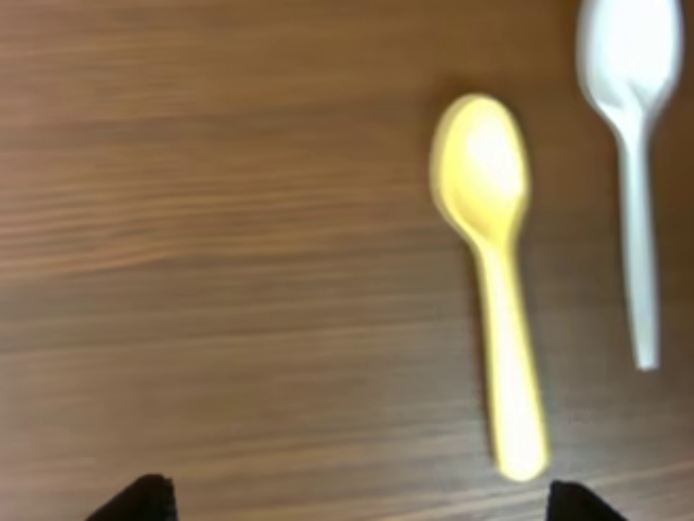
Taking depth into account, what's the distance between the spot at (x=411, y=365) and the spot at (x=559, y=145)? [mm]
Approx. 104 mm
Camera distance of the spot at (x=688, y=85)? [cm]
Approx. 26.8 cm
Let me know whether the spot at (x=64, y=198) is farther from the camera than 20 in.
No
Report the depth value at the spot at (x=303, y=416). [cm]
Approx. 27.0 cm
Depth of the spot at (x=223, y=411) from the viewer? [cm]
Approx. 26.4 cm
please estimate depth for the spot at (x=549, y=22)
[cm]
Approx. 25.3 cm
